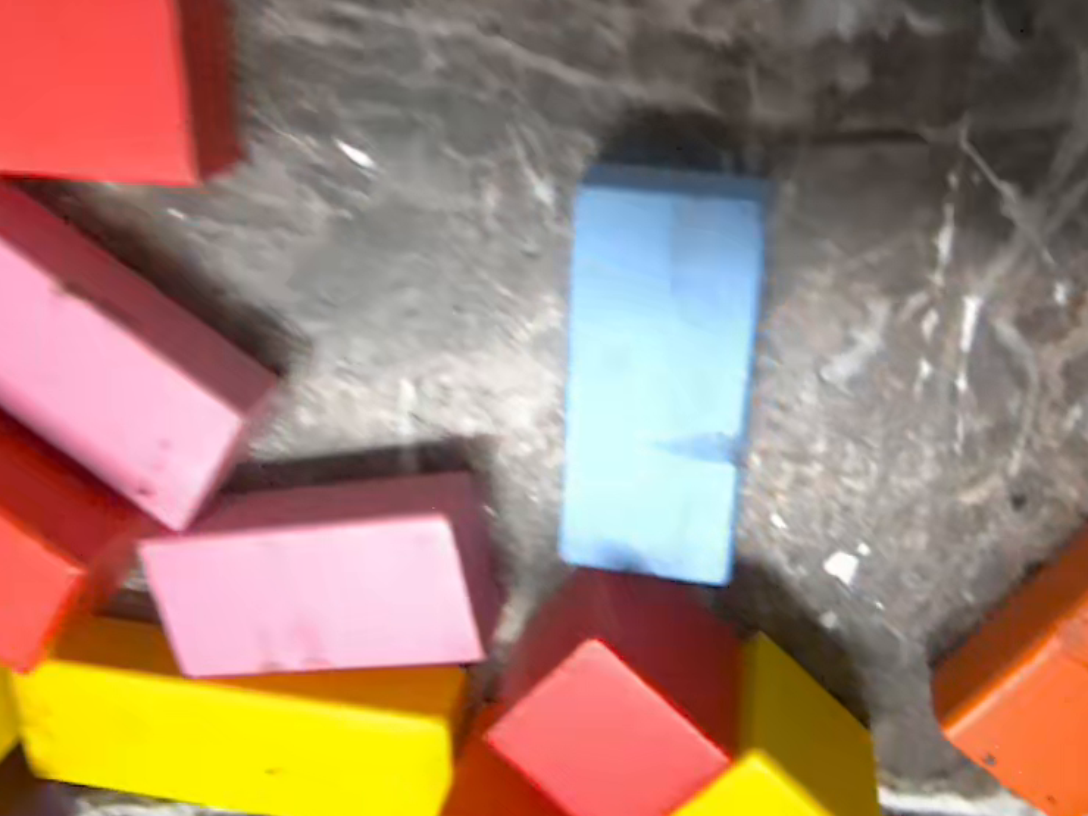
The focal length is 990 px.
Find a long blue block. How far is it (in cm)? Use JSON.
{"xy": [668, 231], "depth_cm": 14.3}
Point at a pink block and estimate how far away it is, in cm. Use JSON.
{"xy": [21, 305], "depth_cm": 16.4}
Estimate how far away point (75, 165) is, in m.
0.15
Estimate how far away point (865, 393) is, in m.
0.16
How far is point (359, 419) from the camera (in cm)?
17.8
